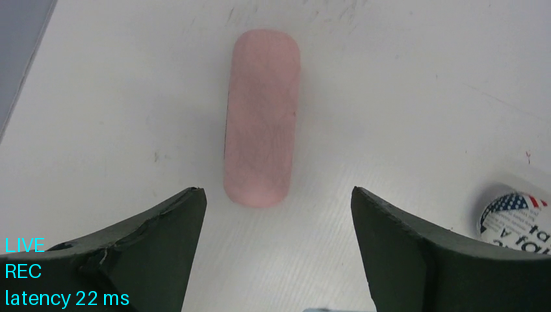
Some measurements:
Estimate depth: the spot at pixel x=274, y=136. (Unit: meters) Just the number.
0.245

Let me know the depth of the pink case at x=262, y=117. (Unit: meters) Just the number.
0.243

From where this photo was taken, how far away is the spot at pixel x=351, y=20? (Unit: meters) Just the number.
0.268

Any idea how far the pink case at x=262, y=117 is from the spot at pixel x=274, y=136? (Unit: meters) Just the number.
0.019

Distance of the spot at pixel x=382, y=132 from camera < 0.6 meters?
Yes

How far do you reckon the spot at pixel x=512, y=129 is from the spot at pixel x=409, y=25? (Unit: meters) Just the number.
0.140

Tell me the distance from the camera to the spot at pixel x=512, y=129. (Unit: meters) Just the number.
0.264

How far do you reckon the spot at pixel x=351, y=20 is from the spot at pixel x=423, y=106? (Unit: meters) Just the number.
0.108

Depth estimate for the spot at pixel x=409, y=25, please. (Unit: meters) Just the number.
0.265

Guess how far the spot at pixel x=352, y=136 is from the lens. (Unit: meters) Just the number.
0.275

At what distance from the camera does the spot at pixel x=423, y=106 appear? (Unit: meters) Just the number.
0.268

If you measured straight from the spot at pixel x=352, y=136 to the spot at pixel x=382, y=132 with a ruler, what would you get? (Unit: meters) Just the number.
0.029

